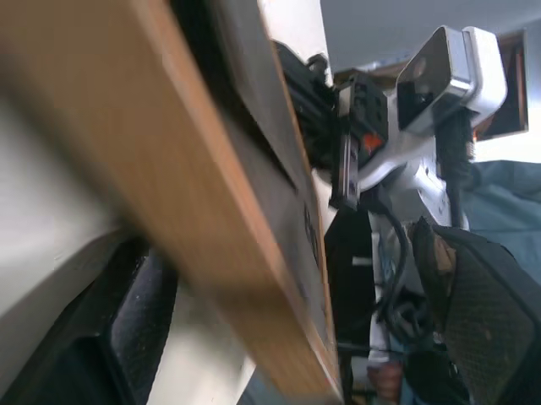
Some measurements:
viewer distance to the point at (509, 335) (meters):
0.061
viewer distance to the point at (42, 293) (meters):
0.067
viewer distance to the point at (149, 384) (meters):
0.069
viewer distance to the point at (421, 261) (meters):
0.091
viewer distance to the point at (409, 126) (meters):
0.173
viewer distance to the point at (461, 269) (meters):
0.074
